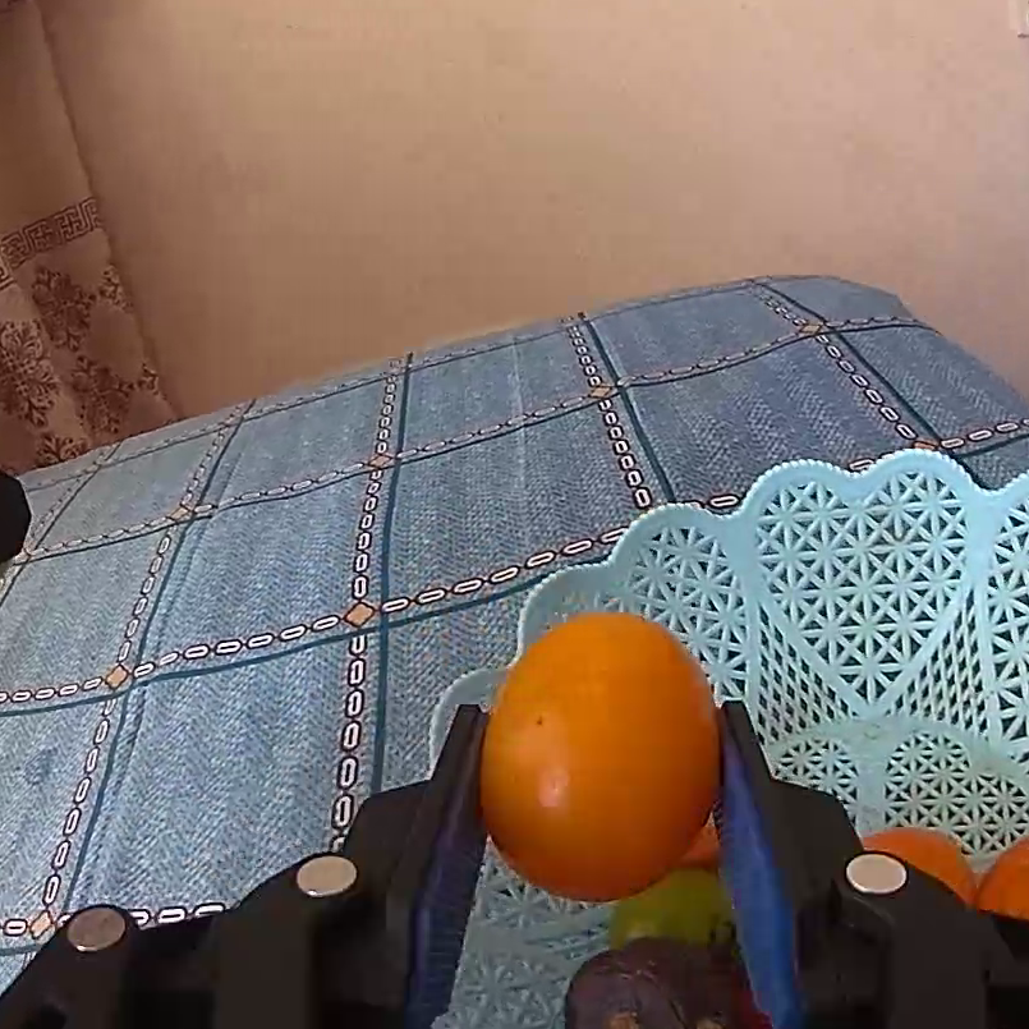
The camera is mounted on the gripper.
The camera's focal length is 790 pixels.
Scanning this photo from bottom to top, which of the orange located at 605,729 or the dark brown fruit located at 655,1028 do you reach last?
The orange

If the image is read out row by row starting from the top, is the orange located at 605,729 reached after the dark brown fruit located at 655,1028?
No

